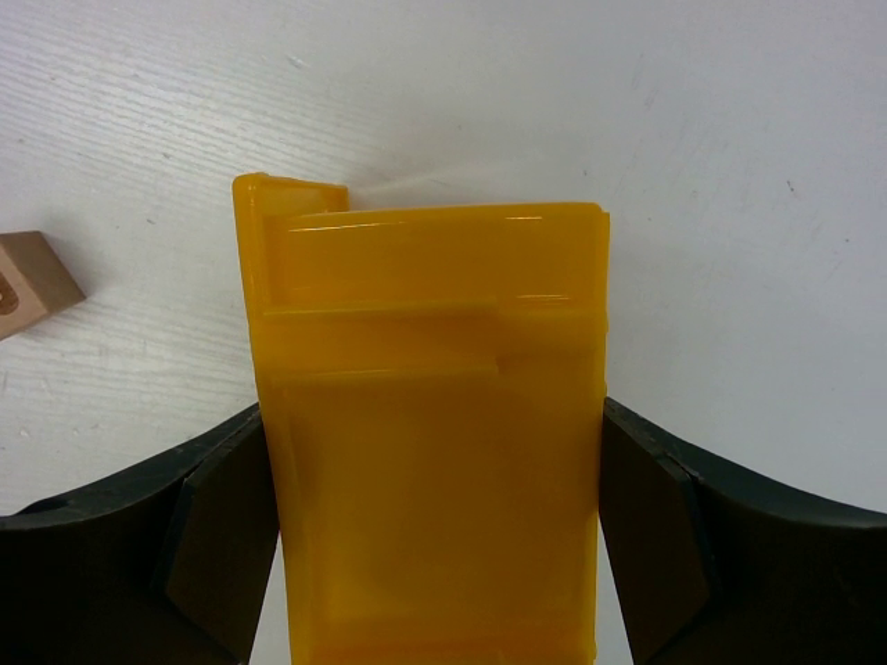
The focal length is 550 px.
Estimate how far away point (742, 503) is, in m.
0.07
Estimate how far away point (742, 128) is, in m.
0.25
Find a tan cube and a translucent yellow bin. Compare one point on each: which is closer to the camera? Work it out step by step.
Tan cube: pixel (38, 287), depth ≈ 18.2 cm
Translucent yellow bin: pixel (430, 340), depth ≈ 11.8 cm
Compare the depths: 11.8 < 18.2
Closer: translucent yellow bin
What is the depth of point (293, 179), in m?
0.20
